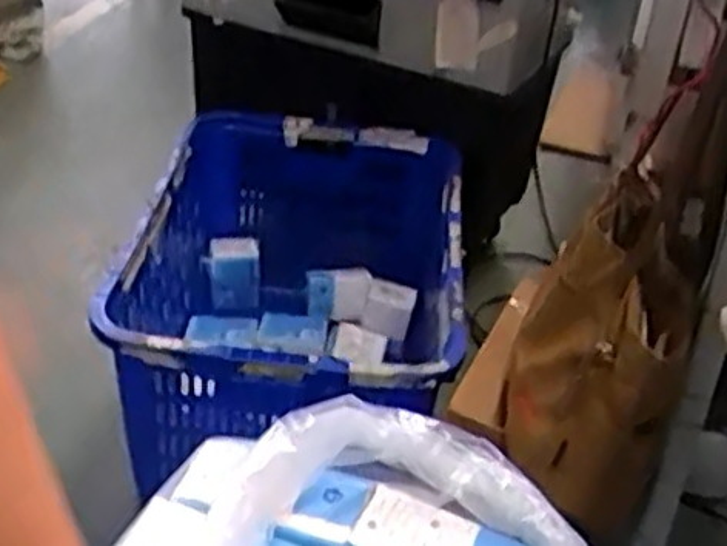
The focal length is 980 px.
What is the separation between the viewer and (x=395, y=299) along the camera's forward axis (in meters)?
1.777

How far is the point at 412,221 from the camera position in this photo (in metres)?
1.782

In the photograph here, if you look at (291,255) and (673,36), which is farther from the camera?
(291,255)

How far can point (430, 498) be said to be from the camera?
0.651m

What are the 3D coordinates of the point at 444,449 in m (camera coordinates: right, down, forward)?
(0.053, 0.116, 0.646)

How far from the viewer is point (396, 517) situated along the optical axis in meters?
0.641

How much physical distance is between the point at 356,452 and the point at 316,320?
3.857ft

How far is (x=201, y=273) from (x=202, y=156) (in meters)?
0.227

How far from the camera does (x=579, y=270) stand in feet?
3.635

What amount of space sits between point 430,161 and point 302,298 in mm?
363

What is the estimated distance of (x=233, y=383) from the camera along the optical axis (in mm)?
1264

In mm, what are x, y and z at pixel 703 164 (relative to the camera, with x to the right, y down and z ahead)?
(380, -122, 1109)

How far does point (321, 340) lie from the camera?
5.689 ft

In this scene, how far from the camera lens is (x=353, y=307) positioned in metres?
1.822

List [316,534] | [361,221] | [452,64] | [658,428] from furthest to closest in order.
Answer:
1. [361,221]
2. [452,64]
3. [658,428]
4. [316,534]

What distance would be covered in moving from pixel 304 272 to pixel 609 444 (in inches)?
36.45

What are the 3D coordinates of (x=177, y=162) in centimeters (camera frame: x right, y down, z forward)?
(-30.4, -18.1, 160.9)

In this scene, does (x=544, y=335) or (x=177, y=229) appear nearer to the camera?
(x=544, y=335)

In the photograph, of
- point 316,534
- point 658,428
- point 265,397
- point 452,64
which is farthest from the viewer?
point 452,64

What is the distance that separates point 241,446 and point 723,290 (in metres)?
0.556

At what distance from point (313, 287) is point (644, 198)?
85.8cm

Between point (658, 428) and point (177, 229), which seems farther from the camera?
point (177, 229)

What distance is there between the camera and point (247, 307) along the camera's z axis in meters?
1.834
